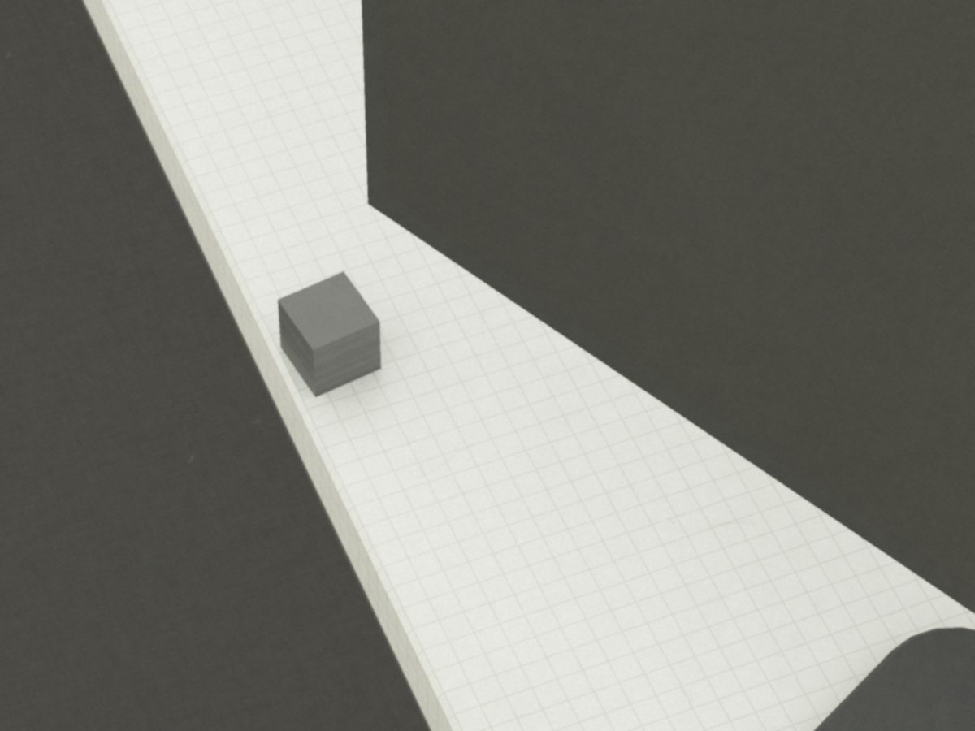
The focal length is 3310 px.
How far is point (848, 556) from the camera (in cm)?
101.0
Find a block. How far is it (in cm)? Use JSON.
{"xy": [329, 334], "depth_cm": 103.3}
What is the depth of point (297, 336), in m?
1.038
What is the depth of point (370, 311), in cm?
103.9
